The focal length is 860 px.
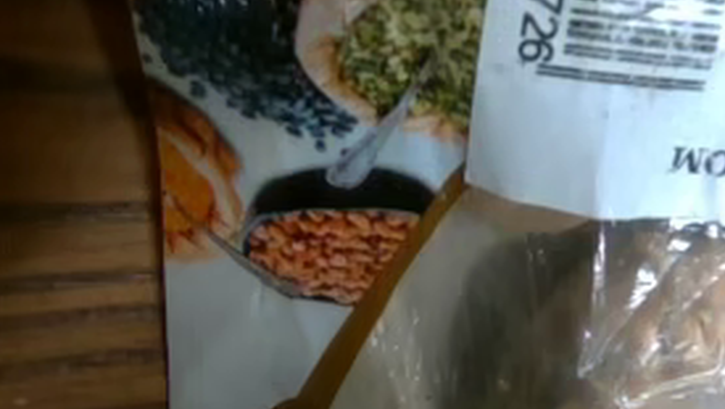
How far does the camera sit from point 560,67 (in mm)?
68

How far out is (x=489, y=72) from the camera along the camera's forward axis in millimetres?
69

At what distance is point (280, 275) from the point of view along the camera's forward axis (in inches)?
3.07

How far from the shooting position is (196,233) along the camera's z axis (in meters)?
0.077

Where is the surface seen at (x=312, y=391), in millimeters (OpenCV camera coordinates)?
(-5, 18, 83)

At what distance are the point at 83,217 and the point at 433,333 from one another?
1.31 inches

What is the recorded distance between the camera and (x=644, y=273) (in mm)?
77

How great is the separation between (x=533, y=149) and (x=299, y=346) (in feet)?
0.095

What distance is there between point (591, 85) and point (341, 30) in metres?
0.020

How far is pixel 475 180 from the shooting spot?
0.242 feet

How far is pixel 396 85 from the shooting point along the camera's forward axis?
0.070 meters

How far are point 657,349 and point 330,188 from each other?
0.035m

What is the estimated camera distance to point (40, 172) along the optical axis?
77mm

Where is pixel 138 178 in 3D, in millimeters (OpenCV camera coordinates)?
(-20, -2, 80)

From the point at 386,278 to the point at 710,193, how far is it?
1.17 inches

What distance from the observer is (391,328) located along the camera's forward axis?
0.081 meters

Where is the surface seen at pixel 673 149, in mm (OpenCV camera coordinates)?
(26, -5, 70)
